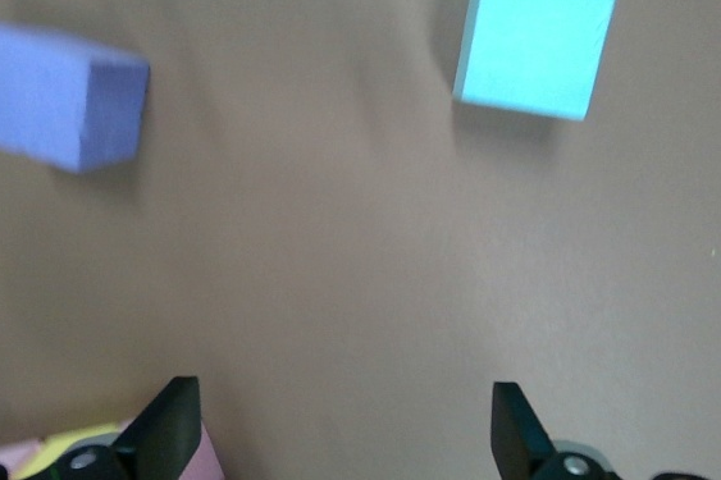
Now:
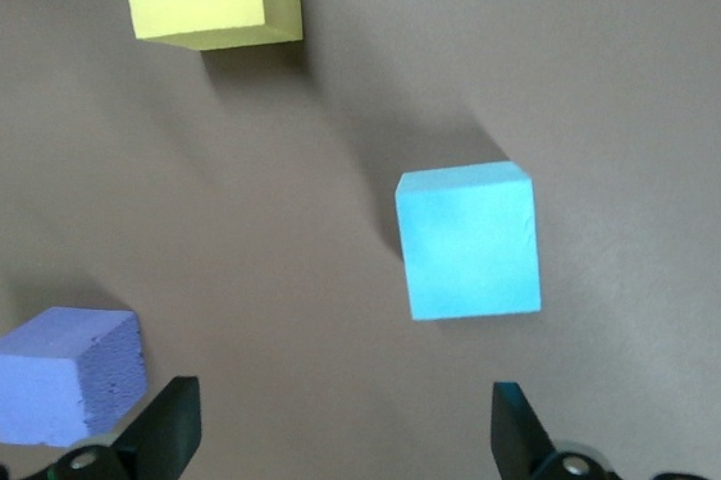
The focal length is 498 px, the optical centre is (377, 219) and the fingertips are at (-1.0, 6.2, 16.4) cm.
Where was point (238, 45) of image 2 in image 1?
out of view
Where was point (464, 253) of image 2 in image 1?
[532, 41]
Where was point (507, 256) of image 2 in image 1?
[571, 53]
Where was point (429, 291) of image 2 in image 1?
[487, 71]
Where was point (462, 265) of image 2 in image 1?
[526, 52]
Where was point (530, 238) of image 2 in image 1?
[598, 41]
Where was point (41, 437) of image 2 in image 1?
[24, 136]
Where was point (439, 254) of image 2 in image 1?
[508, 35]
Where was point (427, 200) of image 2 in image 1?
out of view
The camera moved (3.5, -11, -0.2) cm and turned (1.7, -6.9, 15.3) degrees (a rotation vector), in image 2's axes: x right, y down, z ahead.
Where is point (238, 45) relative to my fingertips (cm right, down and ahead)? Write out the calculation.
In image 1: out of view, so can't triangulate
Estimated depth ~ 26.1 cm
Right of the camera = (x - centre x) * depth / focal length = (238 - 377) * 26.1 / 498 = -7.3 cm
Down from the camera = (y - centre y) * depth / focal length = (45 - 219) * 26.1 / 498 = -9.1 cm
Offset = (right, down, depth) - fingertips = (-7.3, -9.1, 26.1) - (-1.0, 6.2, 16.4) = (-6.3, -15.3, 9.7) cm
Between the fingers? no
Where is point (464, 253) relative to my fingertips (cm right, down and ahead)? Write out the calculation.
In image 1: (532, 41)
Lens distortion: small
With the camera's turn undone = (532, 41) rotated by (-1.7, 6.9, -15.3) degrees = (544, 7)
Parallax in y = 7 - 253 = -246 px
Pixels from centre = 7 - 219 = -212 px
Depth = (focal length * move down - pixels from centre * move ahead) / parallax = (498 * (-11) - (-212) * (-0.2)) / (-246) = (-5478 - 42.4) / (-246) = -5520.4 / (-246) = 22.4 cm
Right of the camera = (x - centre x) * depth / focal length = (464 - 377) * 22.4 / 498 = 3.9 cm
Down from the camera = (y - centre y) * depth / focal length = (253 - 219) * 22.4 / 498 = 1.5 cm
Offset = (right, down, depth) - fingertips = (3.9, 1.5, 22.4) - (-1.0, 6.2, 16.4) = (4.9, -4.7, 6.0) cm
Between the fingers? no
